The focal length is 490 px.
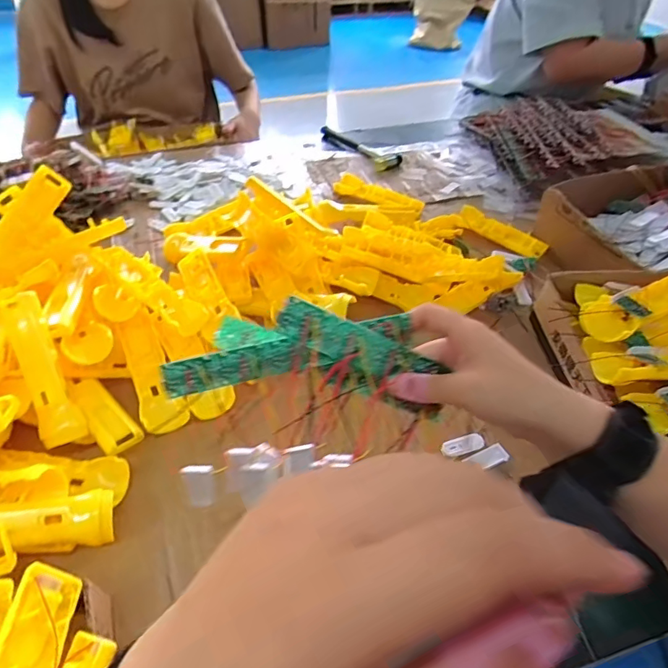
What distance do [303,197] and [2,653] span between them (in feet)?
2.447

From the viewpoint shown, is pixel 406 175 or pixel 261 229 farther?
pixel 406 175

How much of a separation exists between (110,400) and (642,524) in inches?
20.01

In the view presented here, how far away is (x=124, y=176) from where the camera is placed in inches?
35.54

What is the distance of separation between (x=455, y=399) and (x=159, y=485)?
32.8cm

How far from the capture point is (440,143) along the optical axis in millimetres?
1091

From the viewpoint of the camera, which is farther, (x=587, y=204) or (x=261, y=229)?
(x=587, y=204)

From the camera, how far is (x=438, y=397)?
0.338m

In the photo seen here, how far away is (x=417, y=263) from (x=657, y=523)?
44.2 centimetres

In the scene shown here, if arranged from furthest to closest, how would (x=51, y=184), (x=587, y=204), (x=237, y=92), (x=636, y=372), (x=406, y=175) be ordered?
(x=237, y=92) > (x=406, y=175) > (x=587, y=204) > (x=51, y=184) > (x=636, y=372)

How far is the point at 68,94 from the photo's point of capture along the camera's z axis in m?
1.218

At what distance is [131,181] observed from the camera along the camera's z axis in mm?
903

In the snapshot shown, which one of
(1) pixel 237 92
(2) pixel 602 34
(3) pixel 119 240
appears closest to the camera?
(3) pixel 119 240

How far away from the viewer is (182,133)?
1.206 m

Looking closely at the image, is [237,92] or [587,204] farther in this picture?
[237,92]

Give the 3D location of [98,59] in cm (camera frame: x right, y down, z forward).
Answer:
(-53.5, -61.6, 113.5)

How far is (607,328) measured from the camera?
0.552m

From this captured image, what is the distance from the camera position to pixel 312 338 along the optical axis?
31.5 cm

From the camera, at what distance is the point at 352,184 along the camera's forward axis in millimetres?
897

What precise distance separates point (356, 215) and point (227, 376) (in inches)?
21.14

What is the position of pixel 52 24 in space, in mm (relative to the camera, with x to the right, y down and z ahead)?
(-613, -669, 1096)

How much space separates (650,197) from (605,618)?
68.0cm

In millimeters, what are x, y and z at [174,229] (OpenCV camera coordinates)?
(-254, -164, 778)
